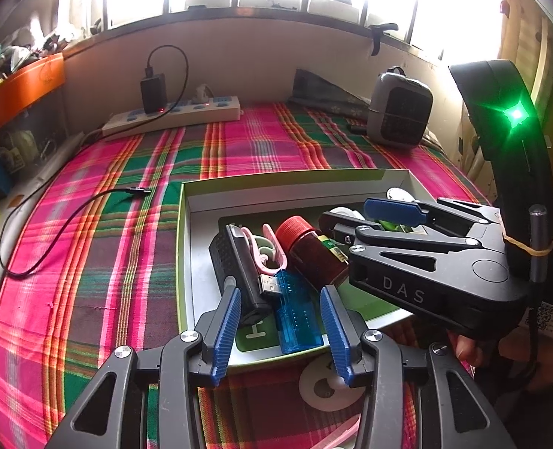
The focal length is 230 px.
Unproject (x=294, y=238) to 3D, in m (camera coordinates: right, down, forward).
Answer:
(0.013, 0.009, 0.160)

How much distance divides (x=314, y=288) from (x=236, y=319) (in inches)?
2.53

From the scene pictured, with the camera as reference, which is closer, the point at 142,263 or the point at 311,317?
the point at 311,317

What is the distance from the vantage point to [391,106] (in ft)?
0.99

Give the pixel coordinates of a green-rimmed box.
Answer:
[190,217]

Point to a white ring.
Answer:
(330, 384)

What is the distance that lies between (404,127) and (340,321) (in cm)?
37.1

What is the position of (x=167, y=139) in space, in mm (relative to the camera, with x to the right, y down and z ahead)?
(-170, -134, 313)

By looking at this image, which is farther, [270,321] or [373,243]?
[270,321]

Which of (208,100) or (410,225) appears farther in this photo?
(208,100)

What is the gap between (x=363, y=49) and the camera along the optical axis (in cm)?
38.2

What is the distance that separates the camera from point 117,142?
1.010 feet

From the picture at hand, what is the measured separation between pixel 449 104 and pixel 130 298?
85.0cm

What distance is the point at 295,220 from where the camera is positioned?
0.17 m

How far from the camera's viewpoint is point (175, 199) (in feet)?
0.71

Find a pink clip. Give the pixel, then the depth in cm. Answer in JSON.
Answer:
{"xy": [264, 251], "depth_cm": 16.5}

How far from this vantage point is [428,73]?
423 millimetres

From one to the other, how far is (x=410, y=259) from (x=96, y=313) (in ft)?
0.68

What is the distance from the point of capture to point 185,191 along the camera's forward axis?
18.5 cm

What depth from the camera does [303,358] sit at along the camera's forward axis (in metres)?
0.11

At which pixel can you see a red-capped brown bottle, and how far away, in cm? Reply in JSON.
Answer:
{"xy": [309, 255], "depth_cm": 15.2}

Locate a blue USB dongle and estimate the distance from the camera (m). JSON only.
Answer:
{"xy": [296, 315], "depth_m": 0.130}
